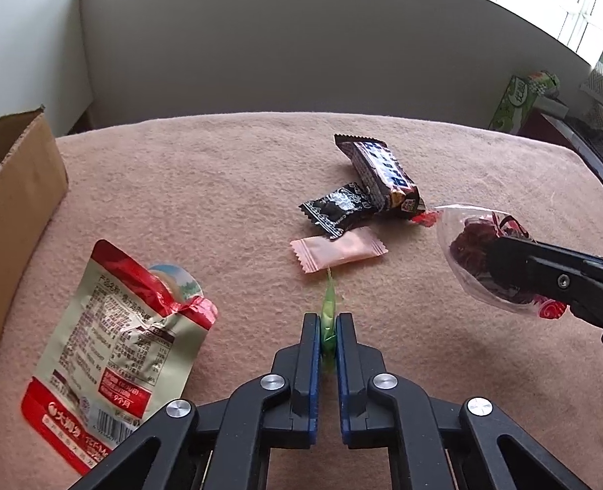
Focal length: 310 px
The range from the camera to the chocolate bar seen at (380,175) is 6.7 inches.
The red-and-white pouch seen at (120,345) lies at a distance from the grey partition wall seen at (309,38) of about 25.3 inches.
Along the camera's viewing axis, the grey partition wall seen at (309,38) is 20.9 inches out.
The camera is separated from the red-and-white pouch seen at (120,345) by 3.8 inches.
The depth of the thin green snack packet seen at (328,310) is 5.1 inches.
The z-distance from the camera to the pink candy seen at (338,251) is 6.0 inches.
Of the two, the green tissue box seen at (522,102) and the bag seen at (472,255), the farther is the green tissue box.
